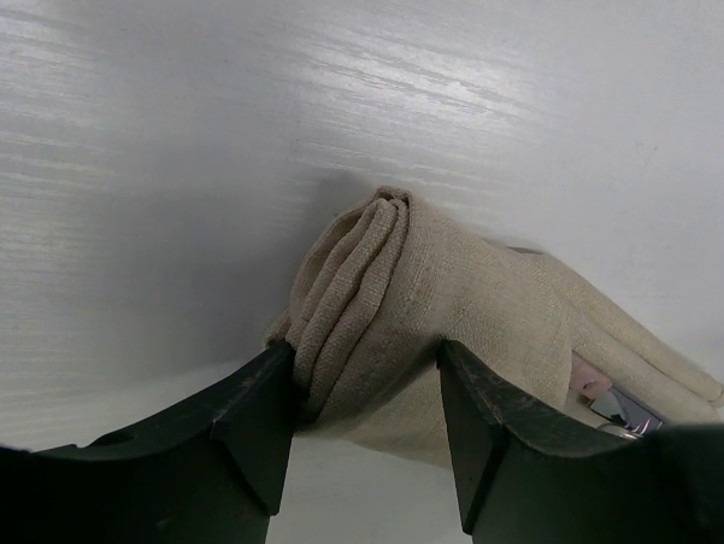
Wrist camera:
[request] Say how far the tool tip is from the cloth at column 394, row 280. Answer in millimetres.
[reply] Roughly 30 mm.
